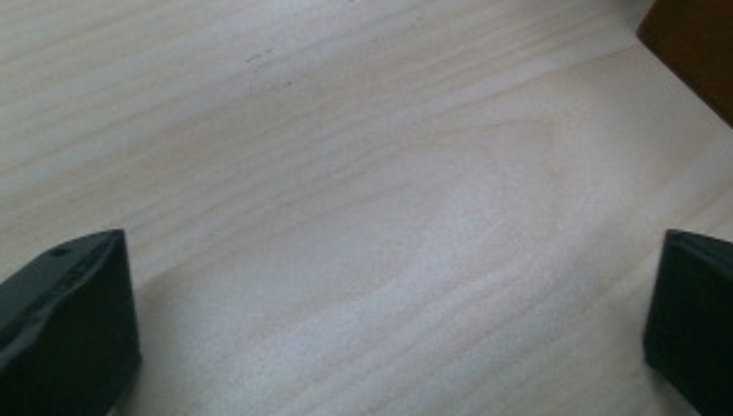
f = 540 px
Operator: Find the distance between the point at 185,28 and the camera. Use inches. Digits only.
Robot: 5
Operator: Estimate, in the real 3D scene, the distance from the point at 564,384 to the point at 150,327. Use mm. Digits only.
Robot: 74
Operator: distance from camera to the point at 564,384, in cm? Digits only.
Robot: 10
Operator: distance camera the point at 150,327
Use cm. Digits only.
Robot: 10
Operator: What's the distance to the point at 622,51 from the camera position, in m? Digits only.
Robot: 0.13
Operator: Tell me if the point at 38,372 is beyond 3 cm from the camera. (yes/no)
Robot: Yes.
